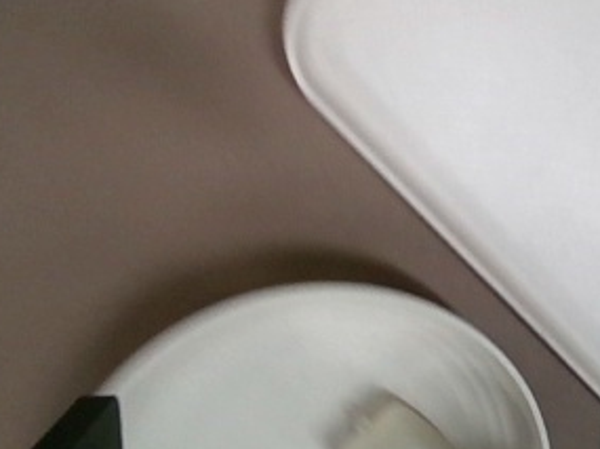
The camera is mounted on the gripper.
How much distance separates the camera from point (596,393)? That's 35.7 cm.
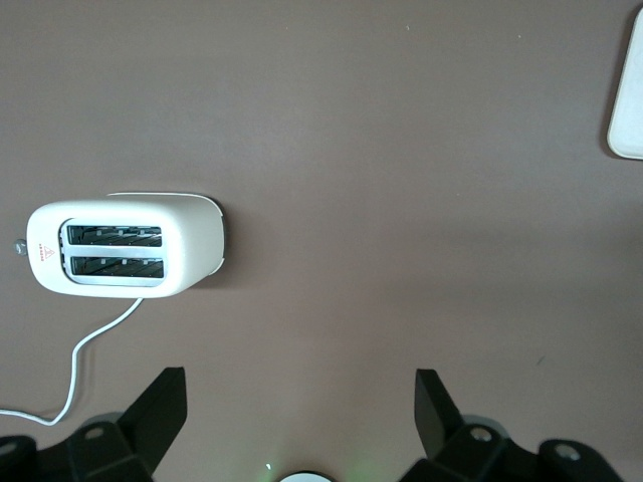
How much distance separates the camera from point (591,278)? That's 62.1 cm.
